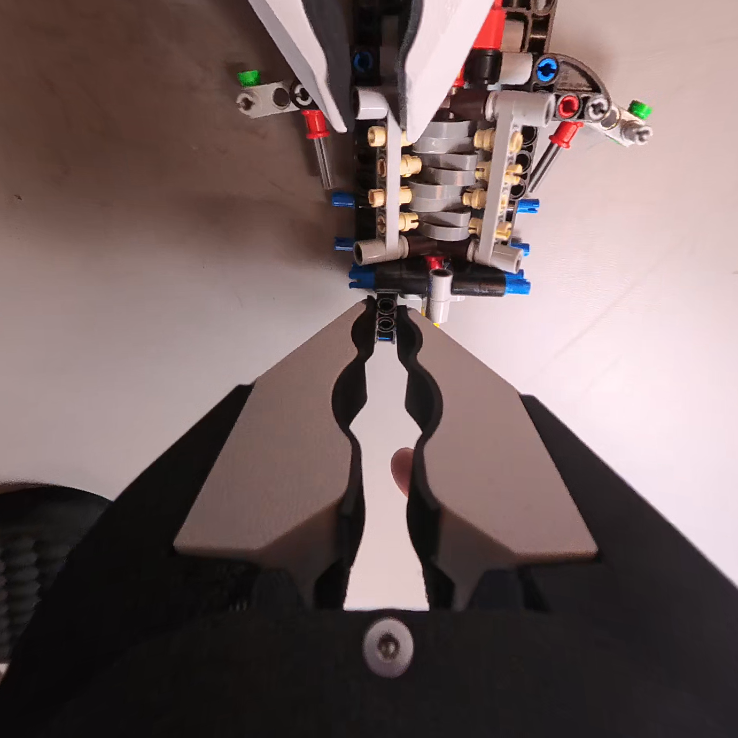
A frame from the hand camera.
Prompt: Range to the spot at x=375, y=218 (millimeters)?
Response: 140 millimeters

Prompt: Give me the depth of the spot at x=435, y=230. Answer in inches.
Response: 5.0 inches

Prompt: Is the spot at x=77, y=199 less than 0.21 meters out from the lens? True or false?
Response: True

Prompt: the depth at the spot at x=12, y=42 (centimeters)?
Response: 13.1 centimeters

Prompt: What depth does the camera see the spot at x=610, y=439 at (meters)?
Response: 0.213 meters

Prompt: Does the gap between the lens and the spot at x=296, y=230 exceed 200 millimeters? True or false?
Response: False

